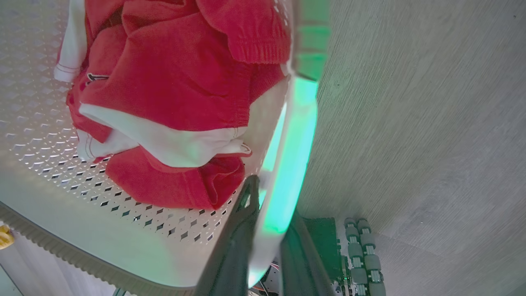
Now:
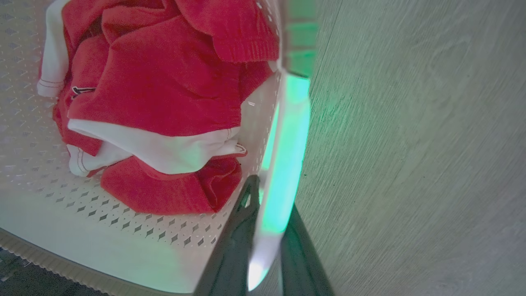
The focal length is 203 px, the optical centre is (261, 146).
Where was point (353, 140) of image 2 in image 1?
[380, 57]
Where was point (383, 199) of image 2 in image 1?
[397, 107]
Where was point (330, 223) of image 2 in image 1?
[354, 128]
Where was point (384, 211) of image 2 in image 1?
[396, 117]
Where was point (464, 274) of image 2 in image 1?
[453, 173]
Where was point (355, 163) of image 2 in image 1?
[379, 76]
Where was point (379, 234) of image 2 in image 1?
[391, 137]
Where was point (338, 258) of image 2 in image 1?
[357, 159]
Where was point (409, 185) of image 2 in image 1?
[417, 95]
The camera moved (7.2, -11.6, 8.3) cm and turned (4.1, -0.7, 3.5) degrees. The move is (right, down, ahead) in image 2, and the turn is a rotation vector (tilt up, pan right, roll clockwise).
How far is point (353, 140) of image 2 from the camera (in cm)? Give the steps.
Same point in image 1: (380, 57)
Lens distortion: small
Without the rotation = (380, 57) rotated by (-4.1, 0.7, -3.5) degrees = (375, 66)
Shift in y = 66 - 140 = -74 px
Pixels from centre = 66 - 146 = -80 px
Depth = (focal length * move down - pixels from centre * move ahead) / shift = (203 * (-11.6) - (-80) * 8.3) / (-74) = (-2354.8 - (-664)) / (-74) = -1690.8 / (-74) = 22.8 cm
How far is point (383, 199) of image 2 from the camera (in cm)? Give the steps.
Same point in image 1: (397, 107)
Lens distortion: small
Without the rotation = (397, 107) rotated by (-4.1, 0.7, -3.5) degrees = (397, 113)
Shift in y = 113 - 199 = -86 px
Pixels from centre = 113 - 146 = -33 px
Depth = (focal length * move down - pixels from centre * move ahead) / shift = (203 * (-11.6) - (-33) * 8.3) / (-86) = (-2354.8 - (-273.9)) / (-86) = -2080.9 / (-86) = 24.2 cm
